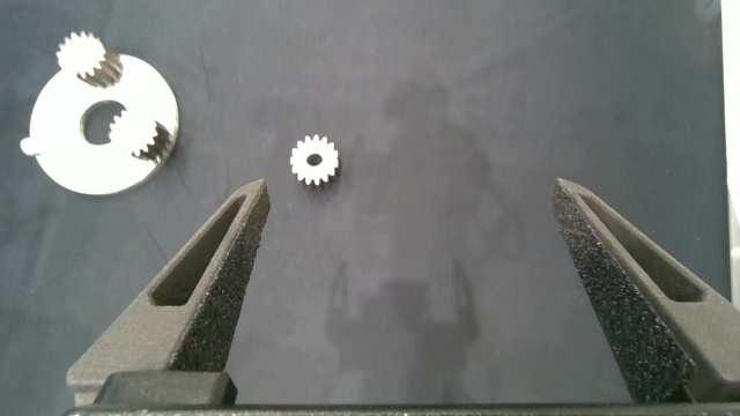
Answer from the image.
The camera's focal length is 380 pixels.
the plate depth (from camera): 35cm.
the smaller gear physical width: 4cm.
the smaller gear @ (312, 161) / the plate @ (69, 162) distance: 23cm.
